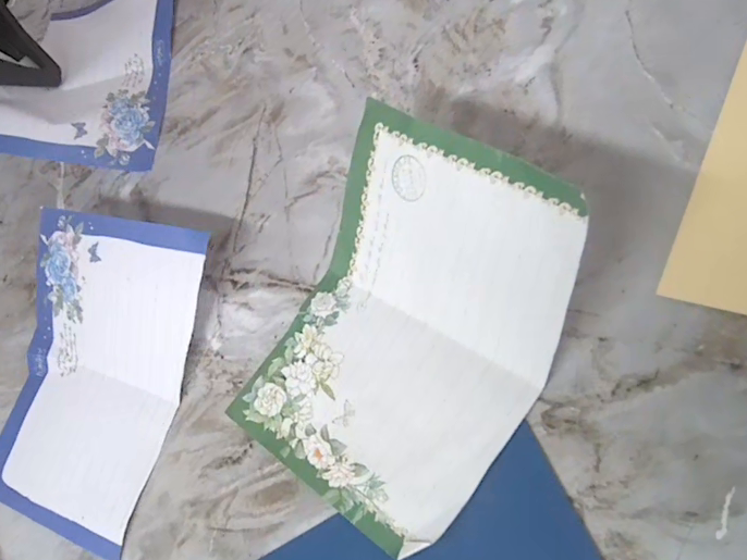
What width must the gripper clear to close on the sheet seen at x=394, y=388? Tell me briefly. Best guess: 11.9 centimetres.
